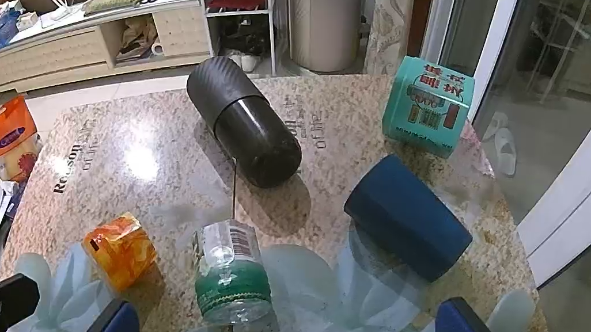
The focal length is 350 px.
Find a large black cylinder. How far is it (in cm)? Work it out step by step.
Pixel: (243, 125)
Endpoints: (217, 142), (269, 102)
Size in the image = √((269 − 217)² + (142 − 102)²) = 66 px
Actual size ≈ 6.5 cm
Distance = focal length × actual size / size in the image = 350 × 6.5 / 66 = 34.5 cm
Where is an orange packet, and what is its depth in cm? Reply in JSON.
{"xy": [121, 250], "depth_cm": 27.0}
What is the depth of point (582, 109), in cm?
149.5
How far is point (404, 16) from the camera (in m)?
1.306
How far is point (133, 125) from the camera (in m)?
0.418
